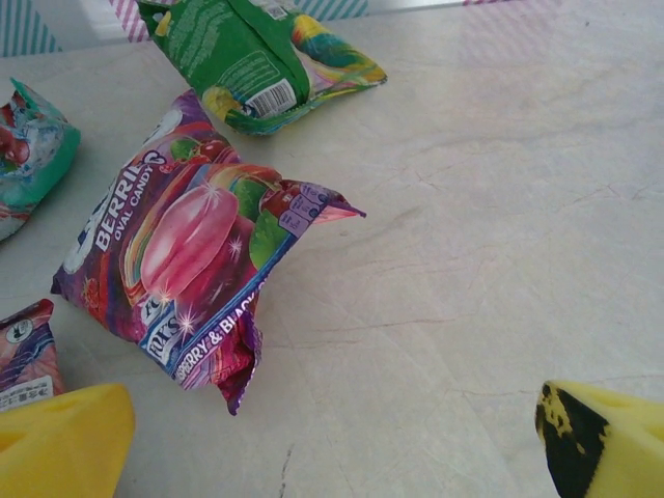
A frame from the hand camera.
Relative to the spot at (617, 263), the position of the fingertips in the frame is lower.
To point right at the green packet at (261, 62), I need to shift 4.5 cm to the left and 6.5 cm up.
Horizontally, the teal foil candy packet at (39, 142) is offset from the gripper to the left.
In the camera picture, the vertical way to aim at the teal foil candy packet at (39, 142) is up.
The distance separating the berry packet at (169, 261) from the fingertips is 9.7 cm.
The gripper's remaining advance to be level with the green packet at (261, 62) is 22.2 cm.
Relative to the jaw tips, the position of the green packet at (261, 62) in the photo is higher.
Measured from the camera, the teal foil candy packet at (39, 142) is 24.6 cm away.
